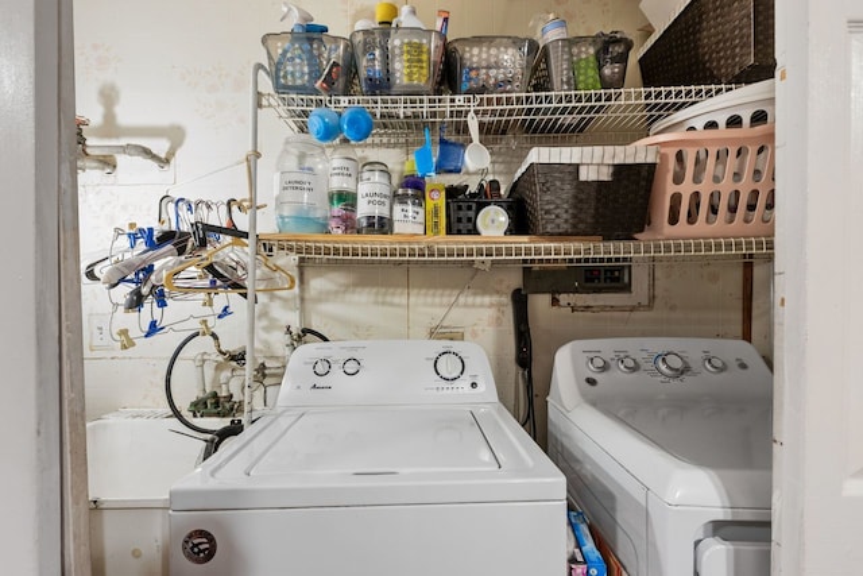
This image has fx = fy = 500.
Question: Tell me the width of the plastic detergent bottle at (301,186) in the real world.
Answer: about 14cm

Question: Work out how long the plastic detergent bottle at (301,186) is.
Answer: about 27cm

Question: How big is the washing machine control panel at (386,372) along its longest side?
Answer: about 59cm

Question: Which is at a greater distance from the camera, the dryer control panel at (660,370) or the washing machine lid at (375,460)?
Answer: the dryer control panel

Question: Depth reading at the wire shelf at (506,251)?
Answer: about 139cm

